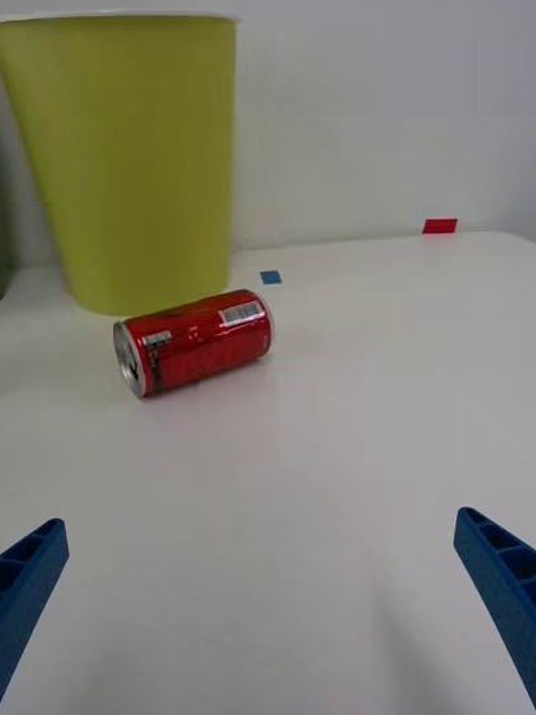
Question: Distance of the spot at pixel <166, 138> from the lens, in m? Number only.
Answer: 0.414

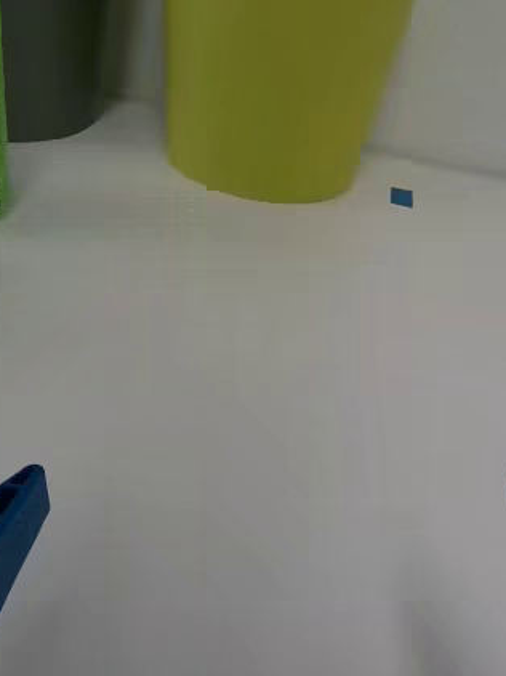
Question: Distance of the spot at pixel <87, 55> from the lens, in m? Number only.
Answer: 0.490

